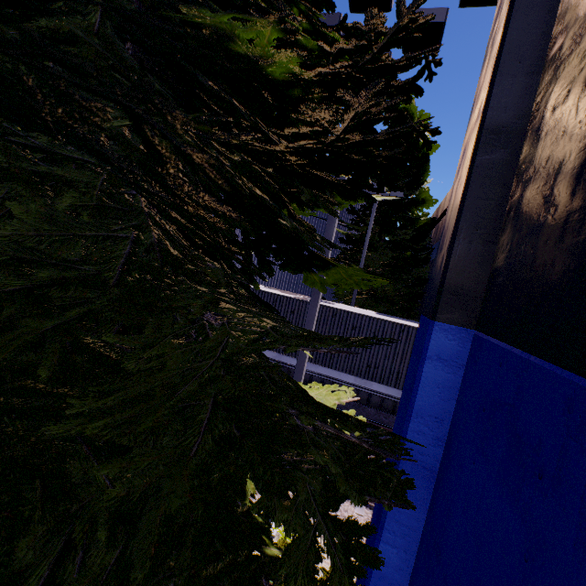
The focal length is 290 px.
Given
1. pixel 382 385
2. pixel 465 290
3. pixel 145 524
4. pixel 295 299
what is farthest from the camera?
pixel 295 299

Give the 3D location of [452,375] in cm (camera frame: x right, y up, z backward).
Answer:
(199, -103, -365)

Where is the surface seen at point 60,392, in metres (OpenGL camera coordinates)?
(-1.30, -0.56, -1.65)

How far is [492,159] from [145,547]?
15.5ft

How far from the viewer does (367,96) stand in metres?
1.43

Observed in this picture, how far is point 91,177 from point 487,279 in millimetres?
4433

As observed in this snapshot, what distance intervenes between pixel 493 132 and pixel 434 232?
17.2m

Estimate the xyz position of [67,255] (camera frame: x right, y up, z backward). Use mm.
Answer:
(-1448, 238, -1880)

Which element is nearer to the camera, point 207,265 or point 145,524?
point 145,524

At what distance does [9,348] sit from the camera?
1309mm

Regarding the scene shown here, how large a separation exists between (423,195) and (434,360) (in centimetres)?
1560

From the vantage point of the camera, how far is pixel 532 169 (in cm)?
299

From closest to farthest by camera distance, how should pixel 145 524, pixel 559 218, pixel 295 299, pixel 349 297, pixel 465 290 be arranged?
pixel 145 524
pixel 559 218
pixel 465 290
pixel 295 299
pixel 349 297

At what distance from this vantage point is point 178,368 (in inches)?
48.9

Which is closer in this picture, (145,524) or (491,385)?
(145,524)

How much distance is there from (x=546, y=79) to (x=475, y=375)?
3317 mm

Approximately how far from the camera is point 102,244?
2186mm

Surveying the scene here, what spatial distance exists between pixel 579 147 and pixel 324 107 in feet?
7.15

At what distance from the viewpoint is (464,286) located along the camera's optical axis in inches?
142

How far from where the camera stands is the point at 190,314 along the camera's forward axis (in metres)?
1.84

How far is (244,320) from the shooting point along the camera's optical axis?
1.84 meters

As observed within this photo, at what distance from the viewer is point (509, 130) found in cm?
344

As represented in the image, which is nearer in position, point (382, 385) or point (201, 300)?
point (201, 300)
